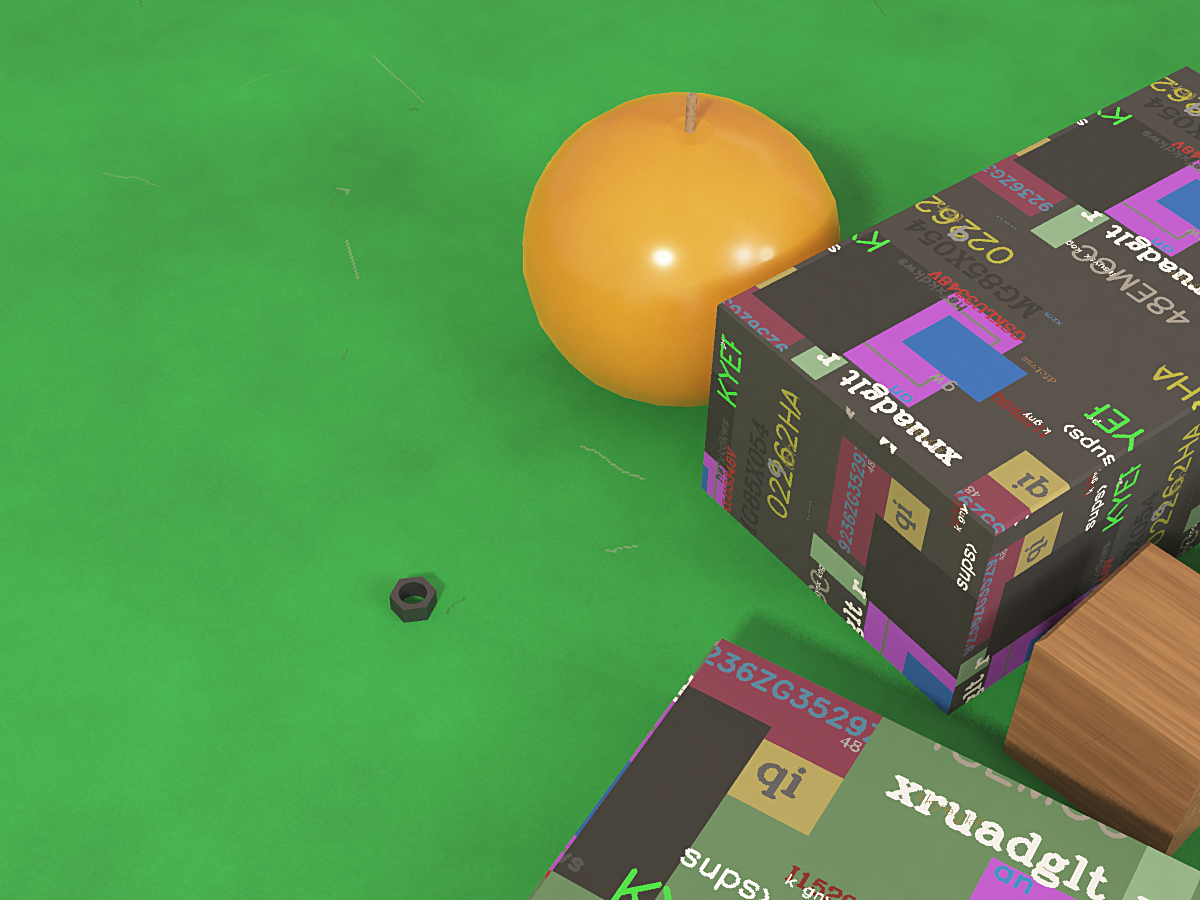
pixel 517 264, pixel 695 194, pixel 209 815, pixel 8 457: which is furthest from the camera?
pixel 517 264

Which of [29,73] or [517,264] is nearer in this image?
[517,264]

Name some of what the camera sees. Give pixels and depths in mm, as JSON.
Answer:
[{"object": "box", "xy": [979, 396], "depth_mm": 401}]

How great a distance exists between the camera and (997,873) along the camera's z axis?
0.360 metres

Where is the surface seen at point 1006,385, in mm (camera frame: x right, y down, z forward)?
(89, -14, 404)

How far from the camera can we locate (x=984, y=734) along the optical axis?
41.5 centimetres

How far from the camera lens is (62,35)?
0.602 meters

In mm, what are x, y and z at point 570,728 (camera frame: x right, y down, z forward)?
(-7, 63, 414)

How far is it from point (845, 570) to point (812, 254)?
7.8cm

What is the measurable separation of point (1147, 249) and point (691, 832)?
0.597 ft

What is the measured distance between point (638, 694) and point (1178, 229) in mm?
172

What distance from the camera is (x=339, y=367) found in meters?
0.495

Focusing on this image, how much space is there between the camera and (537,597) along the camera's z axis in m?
0.441

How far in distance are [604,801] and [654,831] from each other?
0.012 meters

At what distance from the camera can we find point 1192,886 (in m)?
0.359

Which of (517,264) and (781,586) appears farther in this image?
(517,264)

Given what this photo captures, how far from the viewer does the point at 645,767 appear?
0.376m

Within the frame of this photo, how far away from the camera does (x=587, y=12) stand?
0.618 metres
